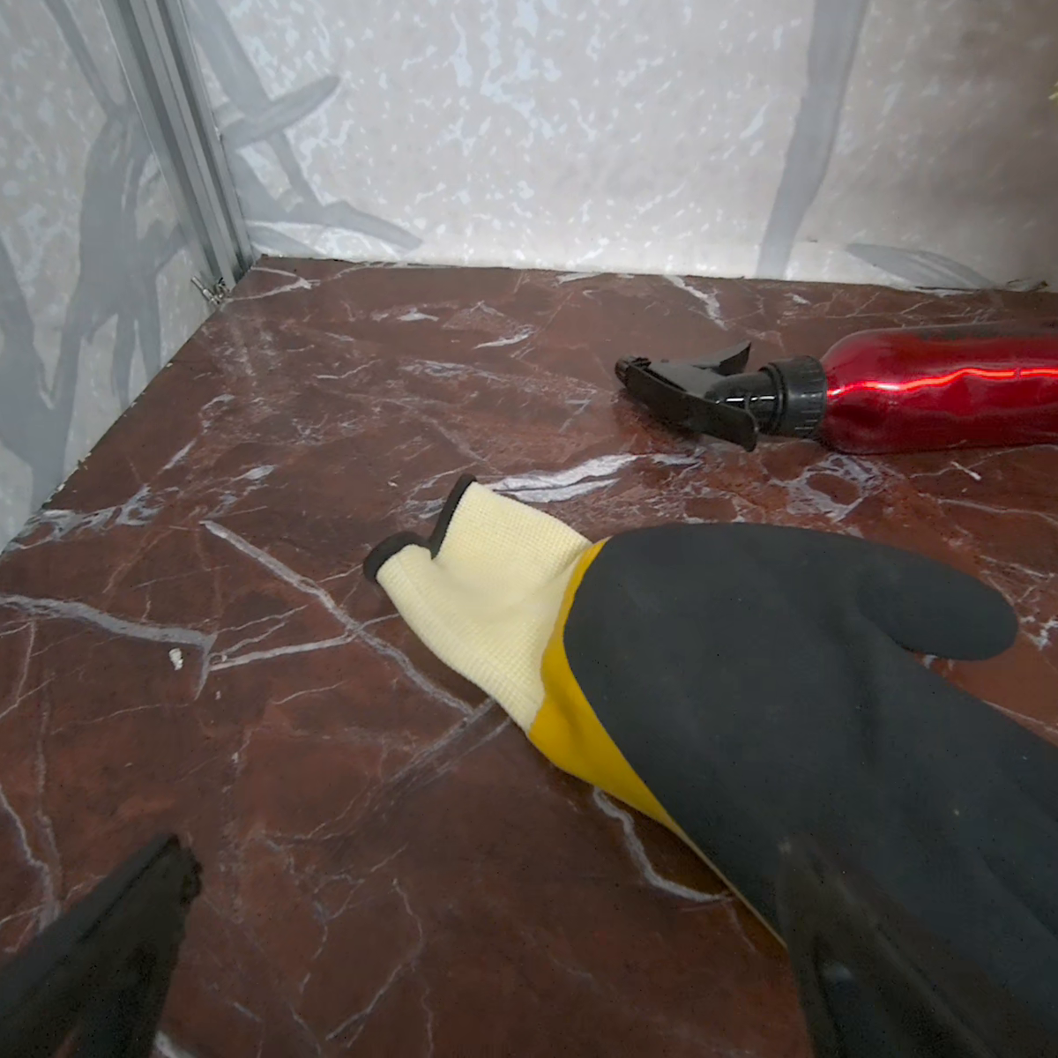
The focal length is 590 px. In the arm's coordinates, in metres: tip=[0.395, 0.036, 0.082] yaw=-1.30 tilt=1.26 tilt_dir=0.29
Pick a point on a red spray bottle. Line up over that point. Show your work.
Red spray bottle: pixel (1029, 380)
Spot straight below the gripper: (489, 967)
Gap right in the image ≈ 0.215 m
Gap up in the image ≈ 0.171 m
Image right, in the arm's axes = (cos(yaw), sin(yaw)) = (cos(-1.30), sin(-1.30)) = (0.267, -0.964)
Image up, in the arm's axes = (-sin(yaw), cos(yaw)) = (0.964, 0.267)
Move = gap right × image right + gap up × image up = 0.215 × (0.267, -0.964) + 0.171 × (0.964, 0.267) = (0.222, -0.162) m
Goal = tip + move = (0.395, 0.036) + (0.222, -0.162) = (0.617, -0.126) m
Length of the move = √(0.222² + (-0.162)²) = 0.275 m
Lined up to begin with (within 0.02 m)? 0.275 ≥ 0.02, so no
